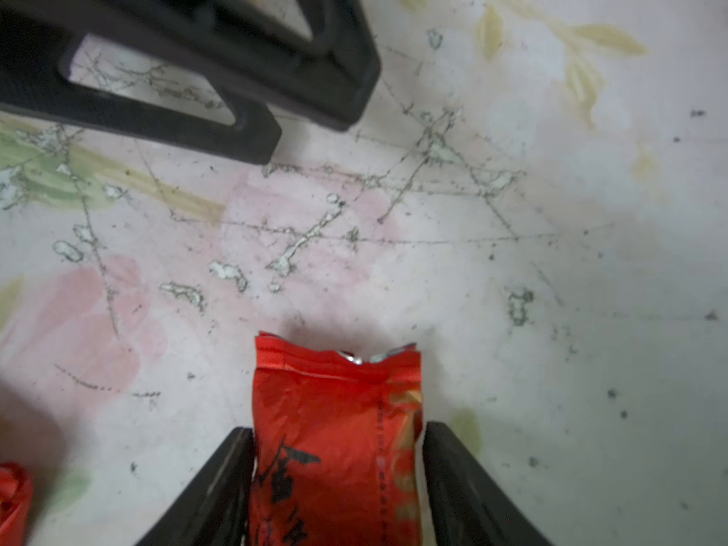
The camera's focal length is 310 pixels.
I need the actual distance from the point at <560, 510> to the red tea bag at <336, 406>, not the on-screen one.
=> 82 millimetres
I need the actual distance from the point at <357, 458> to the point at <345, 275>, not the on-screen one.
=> 58 millimetres
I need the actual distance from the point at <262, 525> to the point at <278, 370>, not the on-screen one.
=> 36 millimetres
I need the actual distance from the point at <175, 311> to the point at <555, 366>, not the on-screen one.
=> 142 millimetres
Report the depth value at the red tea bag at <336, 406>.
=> 86 millimetres
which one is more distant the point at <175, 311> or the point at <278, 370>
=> the point at <175, 311>
